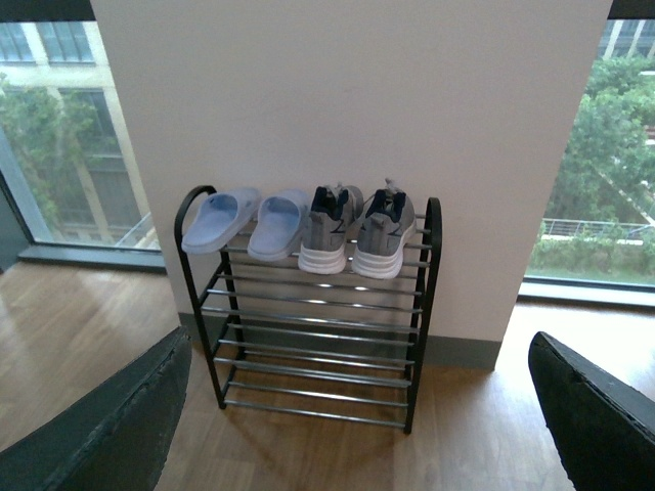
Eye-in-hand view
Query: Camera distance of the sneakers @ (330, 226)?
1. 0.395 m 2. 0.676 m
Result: 2.
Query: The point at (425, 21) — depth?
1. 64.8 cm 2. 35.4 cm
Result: 1.
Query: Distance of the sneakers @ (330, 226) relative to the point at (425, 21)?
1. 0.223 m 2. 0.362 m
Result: 2.
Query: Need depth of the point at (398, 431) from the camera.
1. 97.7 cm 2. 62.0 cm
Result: 1.
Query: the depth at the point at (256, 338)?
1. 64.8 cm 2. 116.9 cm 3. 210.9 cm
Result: 2.
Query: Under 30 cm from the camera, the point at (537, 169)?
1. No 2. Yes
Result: 1.
